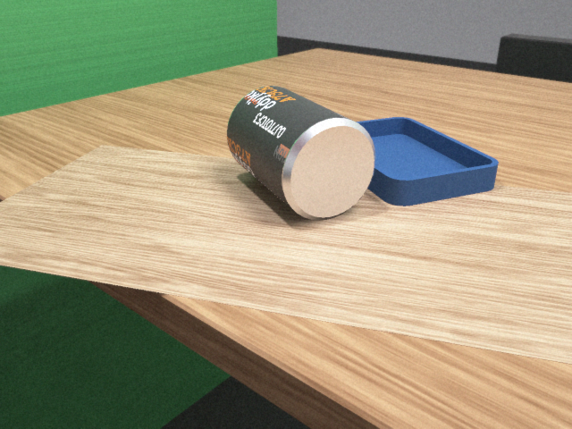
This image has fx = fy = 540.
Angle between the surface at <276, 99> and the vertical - 75°
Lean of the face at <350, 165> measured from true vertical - 0°
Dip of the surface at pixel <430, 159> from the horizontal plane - 0°
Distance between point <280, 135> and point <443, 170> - 17 centimeters
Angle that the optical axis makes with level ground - 26°
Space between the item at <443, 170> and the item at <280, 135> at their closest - 2 centimeters
